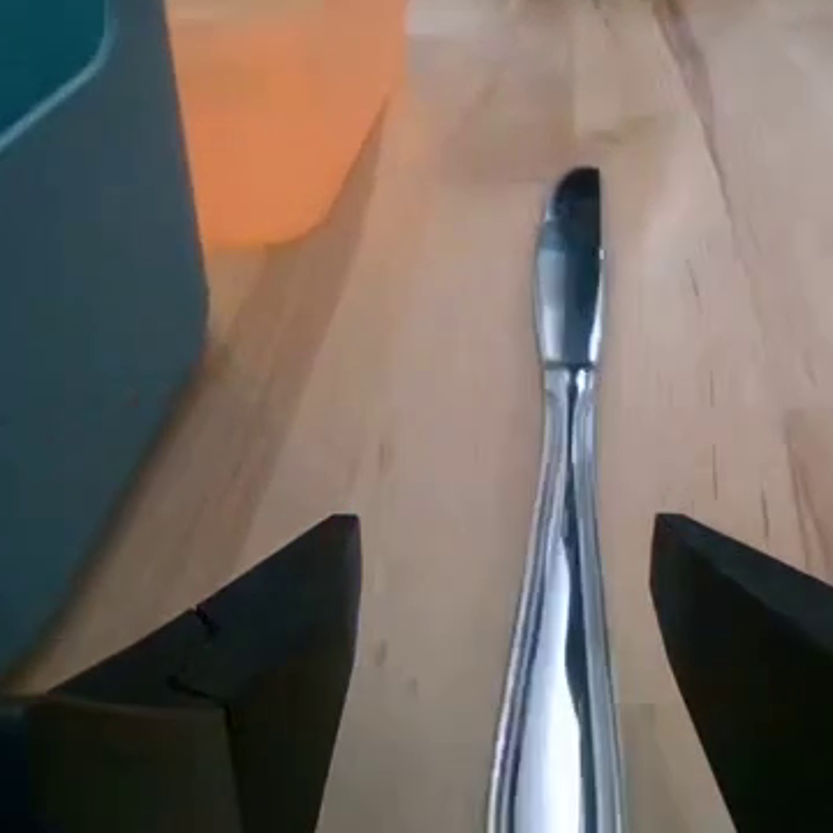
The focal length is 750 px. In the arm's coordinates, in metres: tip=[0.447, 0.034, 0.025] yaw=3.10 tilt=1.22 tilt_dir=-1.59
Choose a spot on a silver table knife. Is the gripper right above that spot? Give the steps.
Silver table knife: at (556, 767)
Where the gripper would land: (510, 657)
Offset right in the picture ≈ 0.006 m
Offset up in the picture ≈ -0.019 m
Picture right, in the arm's axes = (cos(yaw), sin(yaw)) = (cos(3.10), sin(3.10)) = (-0.999, 0.042)
Picture up, in the arm's axes = (-sin(yaw), cos(yaw)) = (-0.042, -0.999)
Move = offset right * picture right + offset up * picture up = 0.006 * (-0.999, 0.042) + (-0.019) * (-0.042, -0.999) = (-0.005, 0.019) m
Target = tip + move = (0.447, 0.034) + (-0.005, 0.019) = (0.442, 0.053) m
Distance to move = sqrt((-0.005)^2 + 0.019^2) = 0.01965 m
Lined up (within 0.02 m)? 0.01965 < 0.02, so yes
